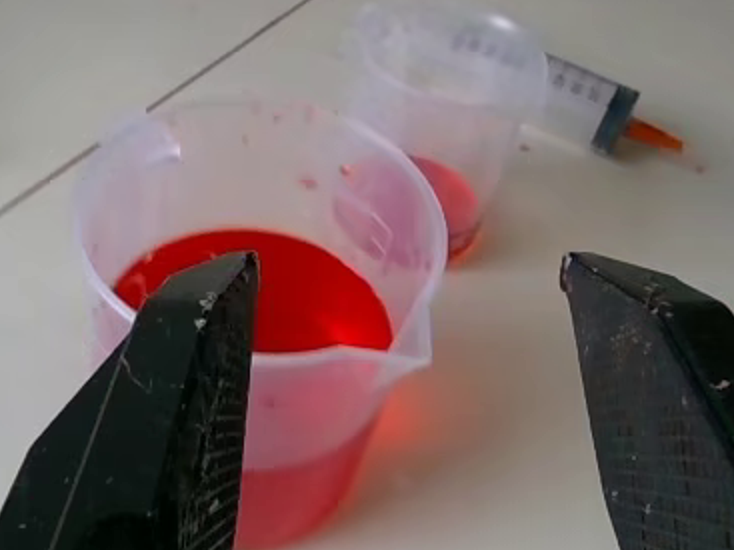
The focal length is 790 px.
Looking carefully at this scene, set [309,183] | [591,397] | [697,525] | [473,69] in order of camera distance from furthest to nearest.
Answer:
[473,69]
[309,183]
[591,397]
[697,525]

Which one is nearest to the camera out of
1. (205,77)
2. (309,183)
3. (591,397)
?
(591,397)

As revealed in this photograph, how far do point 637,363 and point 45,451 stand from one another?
57 millimetres

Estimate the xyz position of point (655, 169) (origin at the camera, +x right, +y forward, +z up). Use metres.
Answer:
(0.150, 0.416, 0.056)

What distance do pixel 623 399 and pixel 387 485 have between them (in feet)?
0.62

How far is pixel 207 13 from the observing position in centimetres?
43.8

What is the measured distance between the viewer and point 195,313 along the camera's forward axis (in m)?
0.08

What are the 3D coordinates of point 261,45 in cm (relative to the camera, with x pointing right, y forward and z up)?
(-5.9, 42.6, 12.7)

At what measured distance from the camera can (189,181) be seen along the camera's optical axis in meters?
0.23

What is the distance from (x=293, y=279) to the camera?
260 millimetres

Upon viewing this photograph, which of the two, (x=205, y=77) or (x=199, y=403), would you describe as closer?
(x=199, y=403)

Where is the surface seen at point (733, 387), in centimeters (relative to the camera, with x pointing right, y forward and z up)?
(3.1, 6.9, -0.9)

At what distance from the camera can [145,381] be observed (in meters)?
0.07

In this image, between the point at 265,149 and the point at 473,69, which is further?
the point at 473,69

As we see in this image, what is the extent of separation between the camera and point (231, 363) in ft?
0.28

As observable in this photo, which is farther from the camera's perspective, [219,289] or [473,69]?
[473,69]

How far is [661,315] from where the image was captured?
0.08 m

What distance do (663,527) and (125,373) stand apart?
0.05 m

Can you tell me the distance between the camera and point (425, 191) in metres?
0.22

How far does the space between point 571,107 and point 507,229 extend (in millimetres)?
85

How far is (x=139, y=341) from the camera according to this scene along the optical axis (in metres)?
0.07

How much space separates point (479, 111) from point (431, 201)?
0.281 ft

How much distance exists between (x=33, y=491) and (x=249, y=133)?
0.18 meters
